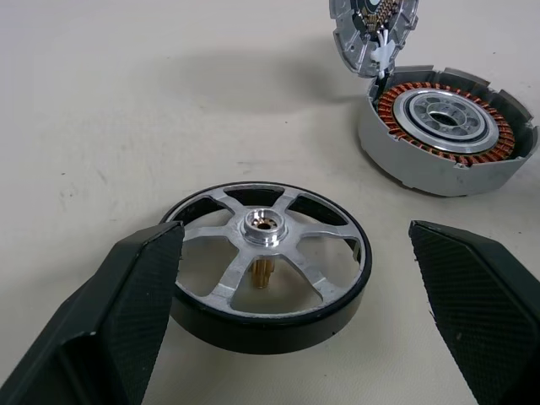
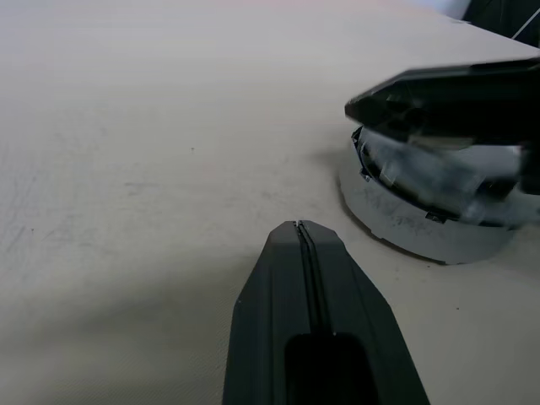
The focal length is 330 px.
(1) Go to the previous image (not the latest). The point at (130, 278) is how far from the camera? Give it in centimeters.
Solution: Somewhere near 6.6cm.
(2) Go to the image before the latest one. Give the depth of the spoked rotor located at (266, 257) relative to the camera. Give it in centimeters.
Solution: Somewhere near 11.9cm.
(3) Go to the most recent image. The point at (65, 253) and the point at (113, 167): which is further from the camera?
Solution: The point at (113, 167) is further.
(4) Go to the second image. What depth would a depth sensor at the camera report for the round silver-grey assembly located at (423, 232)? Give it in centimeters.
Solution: Roughly 15.0cm.
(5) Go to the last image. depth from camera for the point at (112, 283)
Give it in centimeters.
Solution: Looks like 12.5cm.
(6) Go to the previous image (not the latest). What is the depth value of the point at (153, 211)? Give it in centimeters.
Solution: Somewhere near 16.3cm.
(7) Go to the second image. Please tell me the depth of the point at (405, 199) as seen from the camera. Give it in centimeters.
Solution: I'd say 15.2cm.
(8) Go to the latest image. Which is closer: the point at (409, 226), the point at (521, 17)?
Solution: The point at (409, 226), it seems.
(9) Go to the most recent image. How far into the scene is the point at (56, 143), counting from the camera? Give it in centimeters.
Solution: Roughly 18.7cm.
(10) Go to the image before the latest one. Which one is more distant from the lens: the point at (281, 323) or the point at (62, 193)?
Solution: The point at (62, 193) sits farther back.
